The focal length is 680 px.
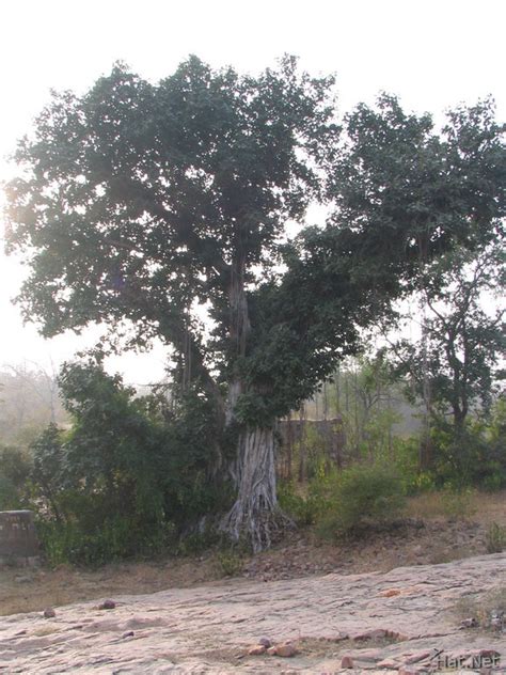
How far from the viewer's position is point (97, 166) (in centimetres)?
1249

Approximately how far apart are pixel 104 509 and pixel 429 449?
8.27 meters

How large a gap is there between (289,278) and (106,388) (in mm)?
3901

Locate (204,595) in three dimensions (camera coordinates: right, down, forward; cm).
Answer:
(-60, 321, 848)

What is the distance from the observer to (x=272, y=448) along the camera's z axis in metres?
12.6

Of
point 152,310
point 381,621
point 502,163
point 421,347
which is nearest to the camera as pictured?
point 381,621

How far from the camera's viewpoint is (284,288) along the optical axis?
1288cm

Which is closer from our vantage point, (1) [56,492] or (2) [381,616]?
(2) [381,616]

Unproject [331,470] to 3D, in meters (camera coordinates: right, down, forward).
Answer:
(1.83, 3.10, 15.86)

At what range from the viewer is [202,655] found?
17.1ft

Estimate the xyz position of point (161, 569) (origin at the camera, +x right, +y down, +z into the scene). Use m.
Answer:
(-1.47, 3.73, 10.95)

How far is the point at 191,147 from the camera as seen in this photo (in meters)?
12.7

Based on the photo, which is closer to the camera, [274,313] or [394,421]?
[274,313]

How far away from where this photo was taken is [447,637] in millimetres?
4820

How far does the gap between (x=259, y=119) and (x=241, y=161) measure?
99cm

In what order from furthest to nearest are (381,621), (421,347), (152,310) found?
(421,347) > (152,310) > (381,621)

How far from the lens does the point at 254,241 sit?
13.4m

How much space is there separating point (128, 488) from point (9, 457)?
249 centimetres

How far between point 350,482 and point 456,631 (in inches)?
207

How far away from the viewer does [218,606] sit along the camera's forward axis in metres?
7.48

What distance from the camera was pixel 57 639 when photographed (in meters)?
6.21

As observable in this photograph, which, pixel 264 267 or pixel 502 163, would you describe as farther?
pixel 264 267

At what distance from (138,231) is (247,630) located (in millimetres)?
9063
